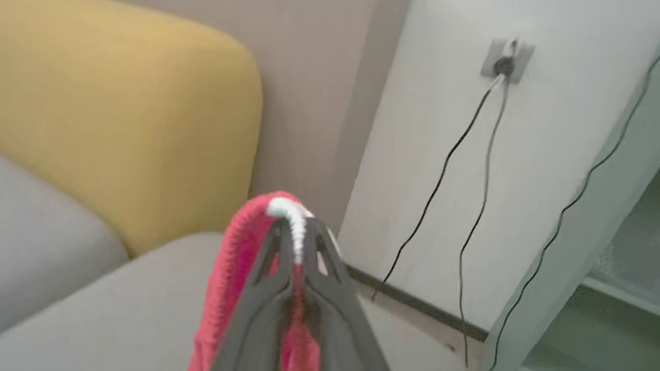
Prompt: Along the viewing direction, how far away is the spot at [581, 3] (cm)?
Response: The depth is 85cm.

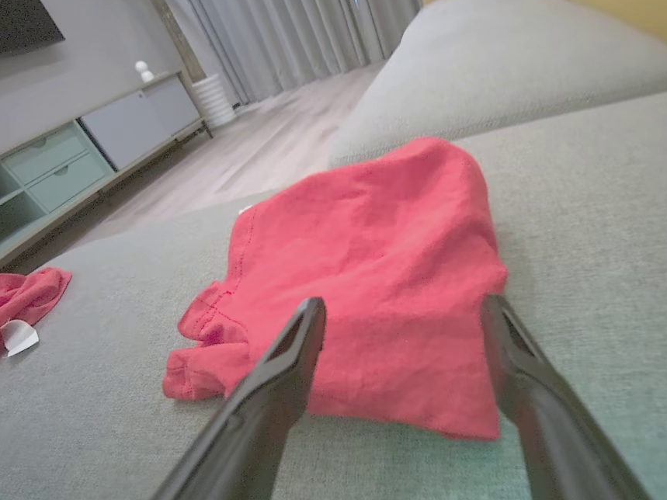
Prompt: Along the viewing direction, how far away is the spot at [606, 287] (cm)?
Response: The depth is 16cm.

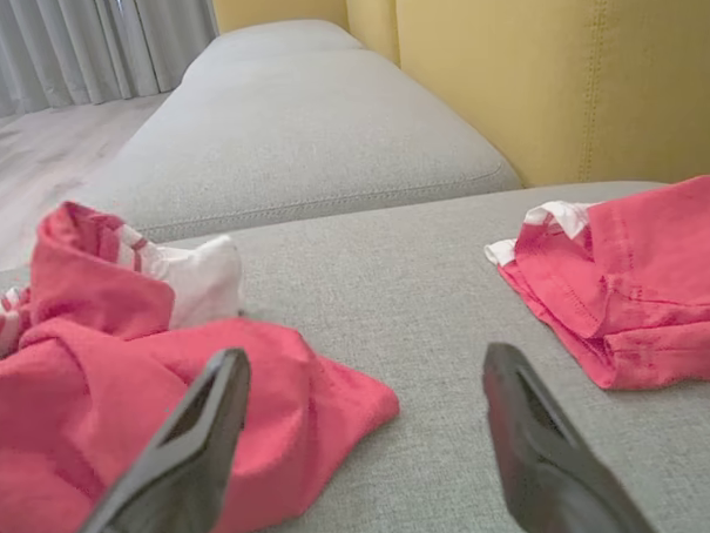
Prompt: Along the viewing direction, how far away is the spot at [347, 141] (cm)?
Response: The depth is 75cm.

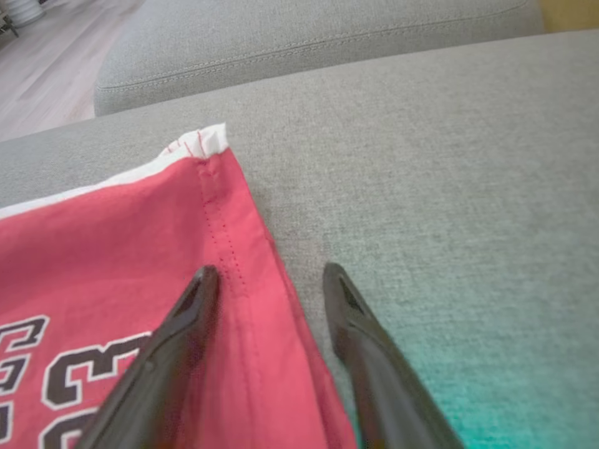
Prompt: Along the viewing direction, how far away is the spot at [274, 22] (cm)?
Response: The depth is 37cm.

